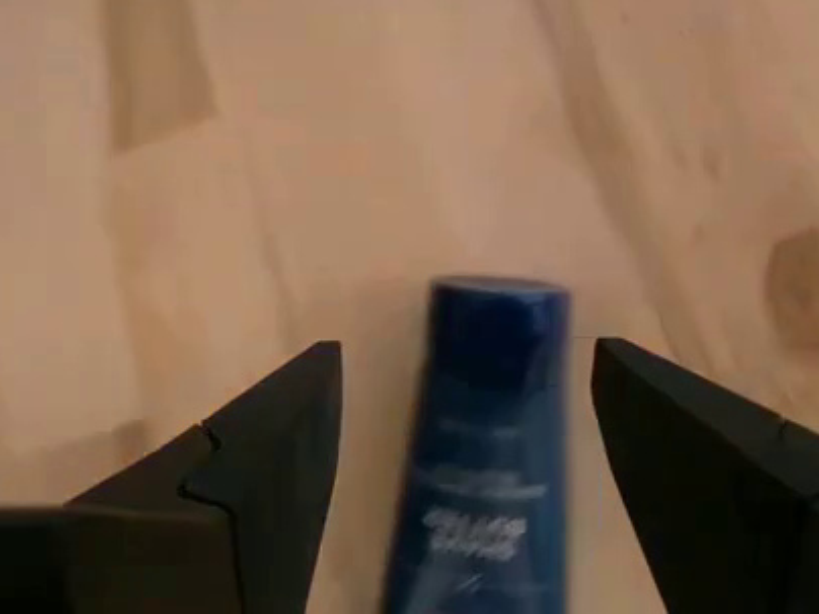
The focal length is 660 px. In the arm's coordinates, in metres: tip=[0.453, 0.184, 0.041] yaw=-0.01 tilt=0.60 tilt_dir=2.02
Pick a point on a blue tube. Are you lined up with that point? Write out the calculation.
Blue tube: at (489, 436)
Going straight down, the gripper lands at: (496, 360)
Offset right in the image ≈ -0.003 m
Offset up in the image ≈ -0.014 m
Image right, in the arm's axes = (cos(yaw), sin(yaw)) = (cos(-0.01), sin(-0.01)) = (1.000, -0.010)
Image up, in the arm's axes = (-sin(yaw), cos(yaw)) = (0.010, 1.000)
Move = offset right × image right + offset up × image up = -0.003 × (1.000, -0.010) + (-0.014) × (0.010, 1.000) = (-0.003, -0.014) m
Target = tip + move = (0.453, 0.184) + (-0.003, -0.014) = (0.450, 0.170) m
Length of the move = √((-0.003)² + (-0.014)²) = 0.014 m
Lined up (within 0.02 m)? 0.014 < 0.02, so yes
